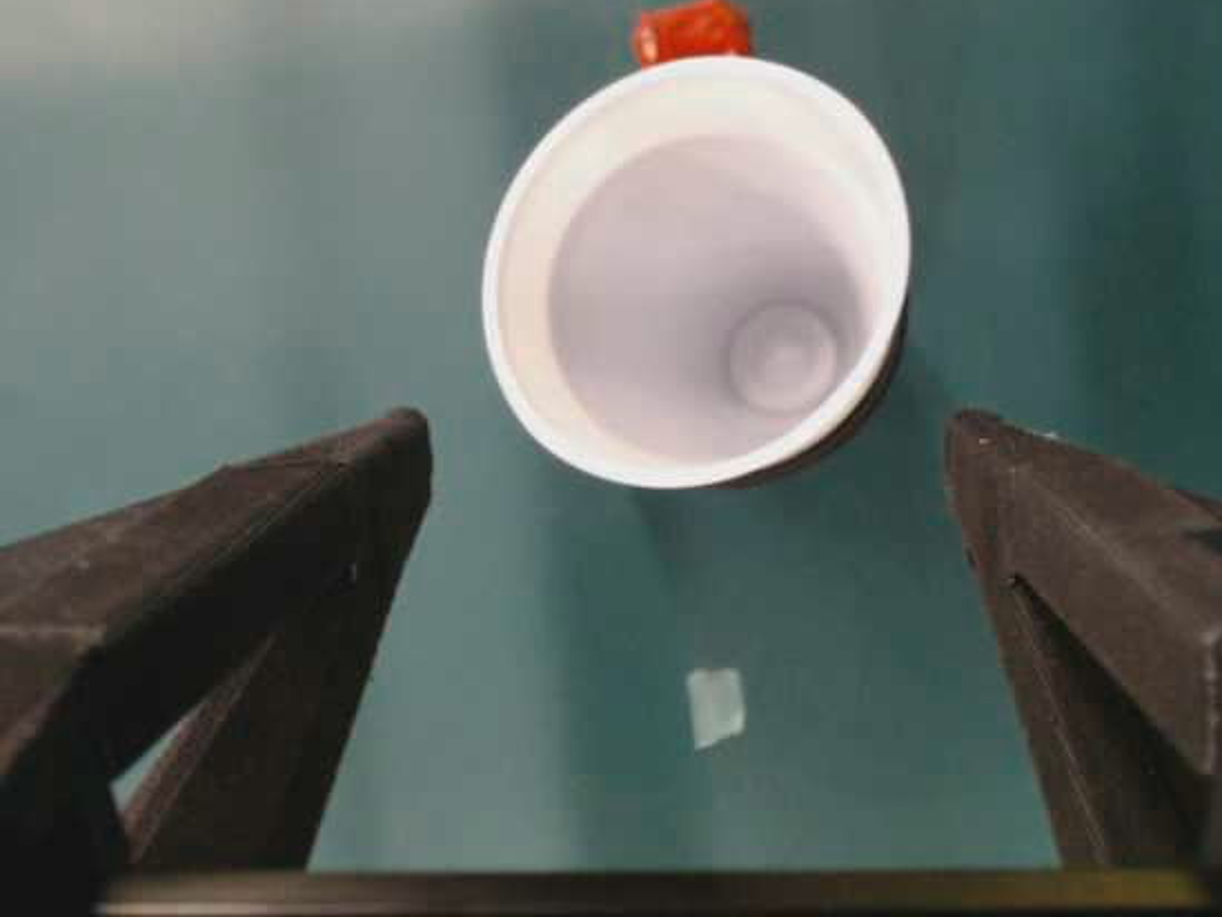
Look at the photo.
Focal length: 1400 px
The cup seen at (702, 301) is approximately 76 mm in width.
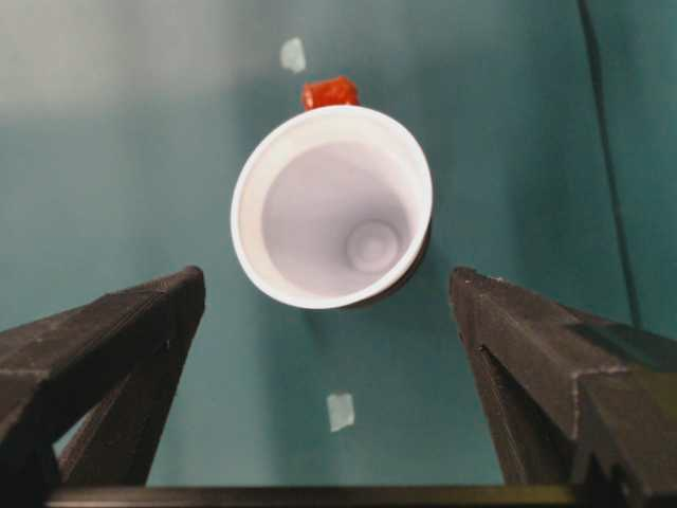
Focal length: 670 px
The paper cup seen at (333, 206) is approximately 75 mm in width.
